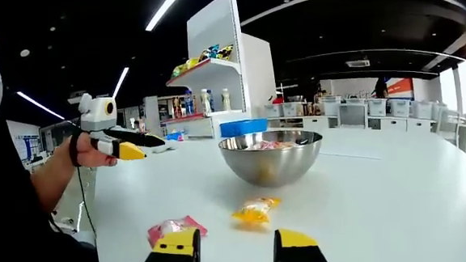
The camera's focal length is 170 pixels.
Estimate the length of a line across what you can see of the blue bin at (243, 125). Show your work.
Physical size ≈ 32.8 cm
Edge pixels: (220, 131), (267, 124)
Size in pixels = √((267 − 220)² + (131 − 124)²) = 48 px
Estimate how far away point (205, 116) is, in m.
1.070
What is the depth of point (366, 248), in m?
0.119
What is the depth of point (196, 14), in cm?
140.0
